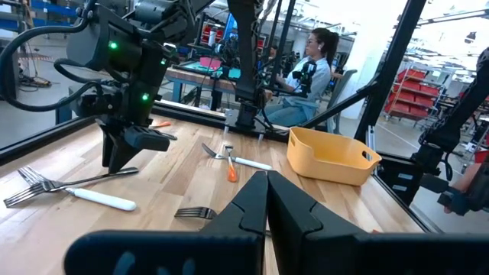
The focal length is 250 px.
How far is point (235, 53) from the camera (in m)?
1.937
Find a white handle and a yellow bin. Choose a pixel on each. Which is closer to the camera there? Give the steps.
White handle: at (111, 201), depth ≈ 34.7 cm
Yellow bin: at (316, 163), depth ≈ 54.9 cm
Depths: 34.7 < 54.9
Answer: white handle
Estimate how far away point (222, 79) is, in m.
1.806
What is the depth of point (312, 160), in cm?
54.4
